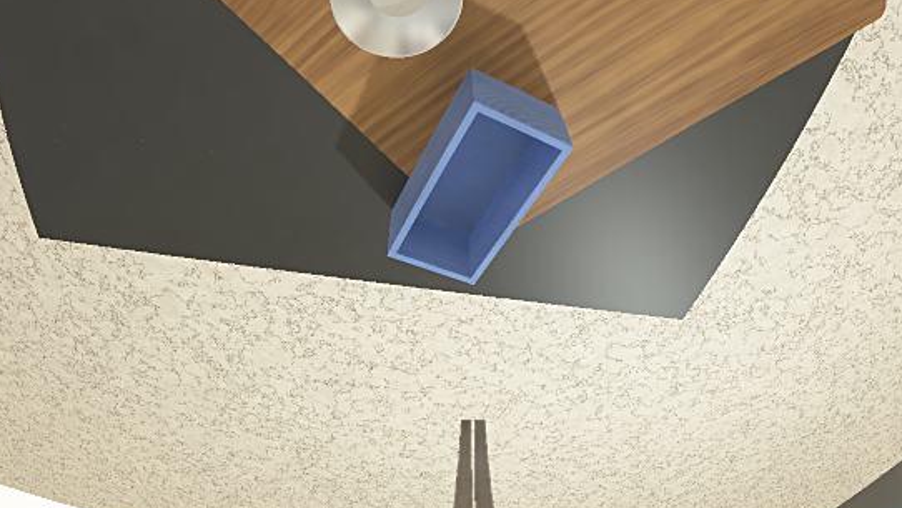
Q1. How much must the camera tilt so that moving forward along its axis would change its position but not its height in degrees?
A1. 48

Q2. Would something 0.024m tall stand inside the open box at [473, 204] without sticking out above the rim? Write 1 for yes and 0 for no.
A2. 1

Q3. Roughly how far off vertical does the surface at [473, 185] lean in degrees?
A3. 90

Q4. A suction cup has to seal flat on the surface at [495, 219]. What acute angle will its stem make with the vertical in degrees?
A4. 90

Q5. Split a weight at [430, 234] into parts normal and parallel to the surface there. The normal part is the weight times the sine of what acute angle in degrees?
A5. 1

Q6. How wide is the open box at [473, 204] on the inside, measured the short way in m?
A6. 0.066

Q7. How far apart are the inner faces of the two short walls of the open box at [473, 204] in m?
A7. 0.137

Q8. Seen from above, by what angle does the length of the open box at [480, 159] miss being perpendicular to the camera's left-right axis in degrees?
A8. 27

